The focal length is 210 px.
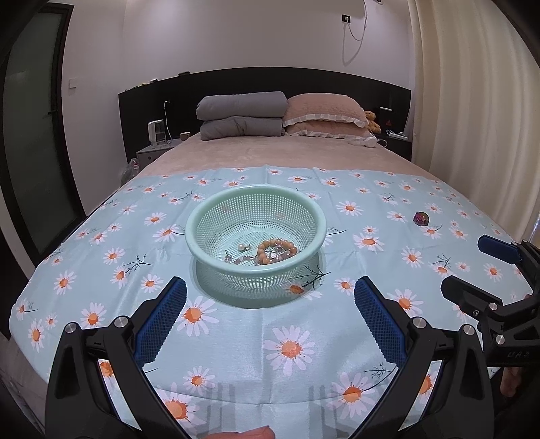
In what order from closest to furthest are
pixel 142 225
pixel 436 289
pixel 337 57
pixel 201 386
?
pixel 201 386
pixel 436 289
pixel 142 225
pixel 337 57

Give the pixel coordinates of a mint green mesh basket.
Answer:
(216, 216)

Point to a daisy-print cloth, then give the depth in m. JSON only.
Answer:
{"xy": [236, 331], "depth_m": 0.222}

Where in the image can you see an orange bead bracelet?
[277,250]

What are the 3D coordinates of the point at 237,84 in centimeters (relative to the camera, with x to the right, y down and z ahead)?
(-27.8, -116.4, 151.0)

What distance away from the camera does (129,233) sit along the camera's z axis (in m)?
0.39

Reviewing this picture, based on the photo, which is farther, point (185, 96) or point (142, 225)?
point (185, 96)

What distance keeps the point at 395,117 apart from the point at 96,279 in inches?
93.09

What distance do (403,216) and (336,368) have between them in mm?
418

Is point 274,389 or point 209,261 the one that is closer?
point 274,389

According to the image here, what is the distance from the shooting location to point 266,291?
278mm

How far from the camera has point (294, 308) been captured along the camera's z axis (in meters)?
0.25

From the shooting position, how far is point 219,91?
1531mm

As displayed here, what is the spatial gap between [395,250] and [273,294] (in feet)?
0.83

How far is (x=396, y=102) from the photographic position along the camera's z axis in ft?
5.09

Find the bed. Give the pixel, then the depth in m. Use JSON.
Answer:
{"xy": [257, 152], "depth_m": 0.937}

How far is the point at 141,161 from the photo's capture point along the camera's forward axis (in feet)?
4.84

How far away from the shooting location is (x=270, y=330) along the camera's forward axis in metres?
0.22

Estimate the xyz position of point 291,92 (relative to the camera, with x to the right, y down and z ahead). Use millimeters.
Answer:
(189, -1103, 1554)

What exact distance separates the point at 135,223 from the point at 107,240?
3.36 inches

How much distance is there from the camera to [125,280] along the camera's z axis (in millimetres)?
274
